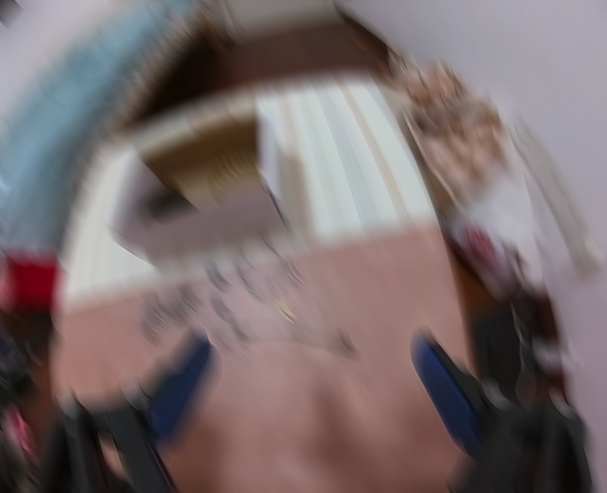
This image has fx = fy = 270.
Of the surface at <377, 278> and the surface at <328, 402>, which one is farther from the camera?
surface at <377, 278>

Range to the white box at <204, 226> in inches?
9.6

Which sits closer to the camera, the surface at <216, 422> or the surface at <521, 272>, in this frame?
surface at <216, 422>

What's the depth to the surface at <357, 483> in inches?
6.1

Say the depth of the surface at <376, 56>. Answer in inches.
46.7

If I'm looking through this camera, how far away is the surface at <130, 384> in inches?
8.8

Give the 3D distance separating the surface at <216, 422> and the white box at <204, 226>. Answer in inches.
7.4

